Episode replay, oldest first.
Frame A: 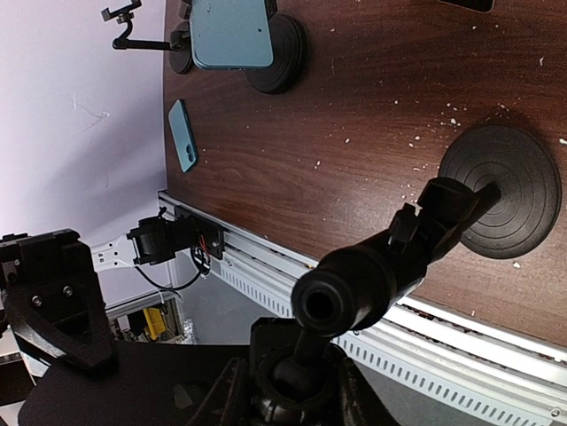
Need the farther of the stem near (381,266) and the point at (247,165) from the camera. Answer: The point at (247,165).
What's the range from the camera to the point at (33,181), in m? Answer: 0.518 metres.
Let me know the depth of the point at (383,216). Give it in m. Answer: 0.313 metres.
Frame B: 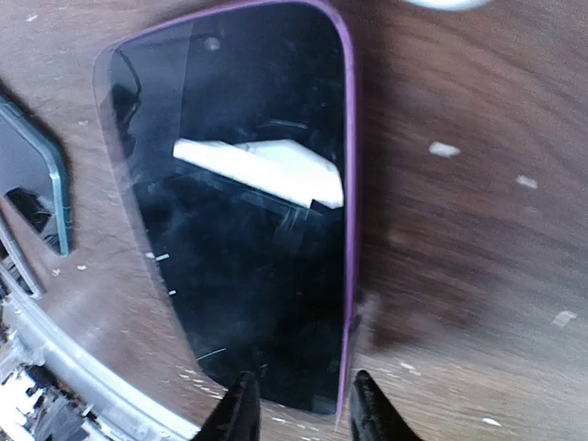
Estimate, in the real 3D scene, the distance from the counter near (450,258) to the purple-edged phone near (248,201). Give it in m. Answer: 0.054 metres.
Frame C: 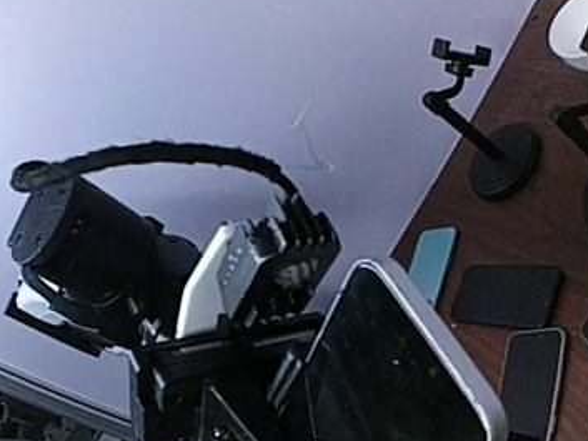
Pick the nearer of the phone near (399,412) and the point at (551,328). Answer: The phone near (399,412).
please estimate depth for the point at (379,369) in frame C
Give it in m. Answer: 0.162 metres.
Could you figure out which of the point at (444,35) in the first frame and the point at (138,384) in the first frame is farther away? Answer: The point at (444,35) in the first frame.
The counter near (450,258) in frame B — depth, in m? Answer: 0.072 metres.
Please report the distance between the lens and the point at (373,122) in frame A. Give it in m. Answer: 0.297 metres.
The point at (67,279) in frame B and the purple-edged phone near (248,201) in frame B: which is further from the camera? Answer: The point at (67,279) in frame B.
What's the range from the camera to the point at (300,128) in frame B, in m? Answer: 0.065 metres.
